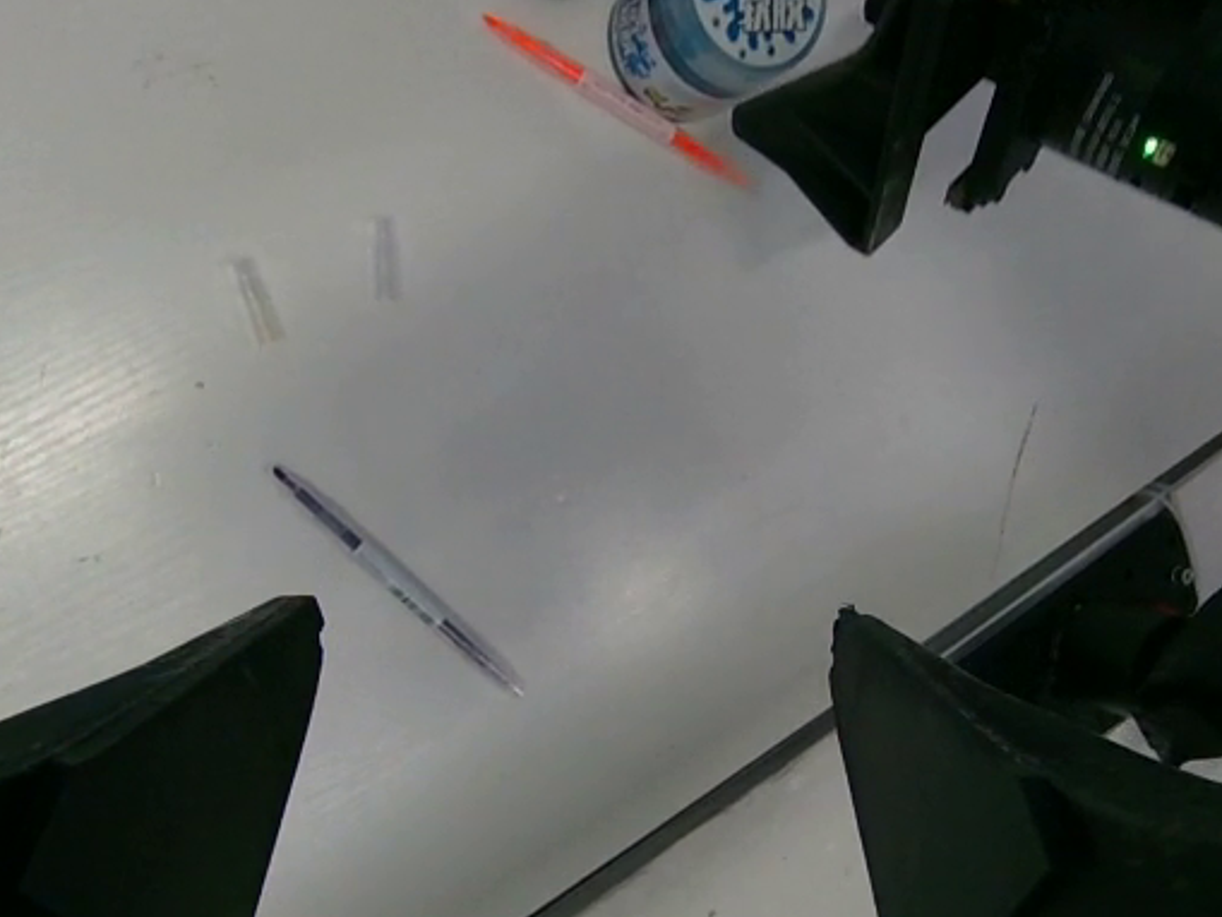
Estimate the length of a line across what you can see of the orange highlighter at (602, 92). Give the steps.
True span ≈ 13.8 cm
Endpoints: (483, 18), (748, 183)
Span in the image = √((748 - 483)² + (183 - 18)²) = 312 px
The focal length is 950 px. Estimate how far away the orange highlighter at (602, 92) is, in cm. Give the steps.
Depth = focal length · true span / span in the image = 950 · 13.8 / 312 = 42.0 cm
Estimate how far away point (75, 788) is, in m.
0.08
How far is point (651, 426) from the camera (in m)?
0.44
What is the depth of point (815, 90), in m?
0.31
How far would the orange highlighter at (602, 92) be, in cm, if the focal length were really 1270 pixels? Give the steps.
Depth = focal length · true span / span in the image = 1270 · 13.8 / 312 = 56.2 cm
